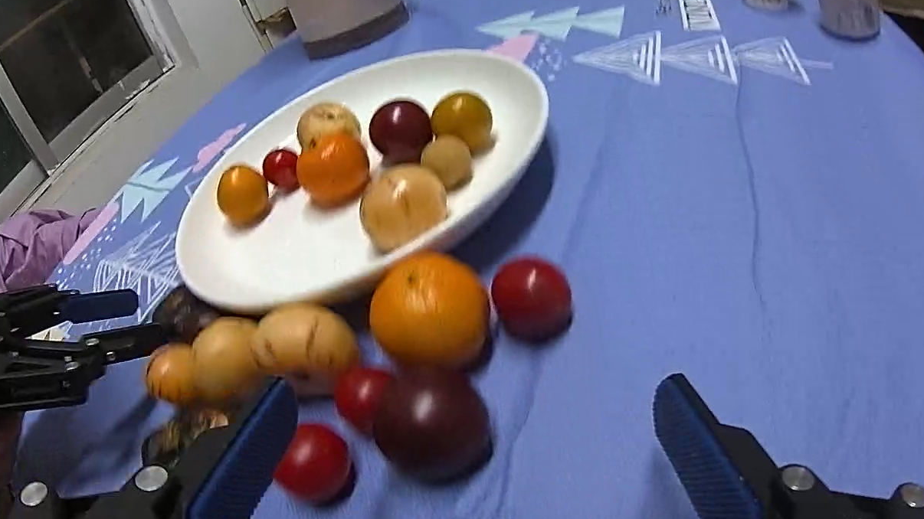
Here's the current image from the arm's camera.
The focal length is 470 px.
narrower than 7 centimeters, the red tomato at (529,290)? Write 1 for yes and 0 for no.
1
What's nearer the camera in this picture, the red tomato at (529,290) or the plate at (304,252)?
The red tomato
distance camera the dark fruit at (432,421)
14.1 centimeters
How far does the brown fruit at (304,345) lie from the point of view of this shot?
17.1 centimeters
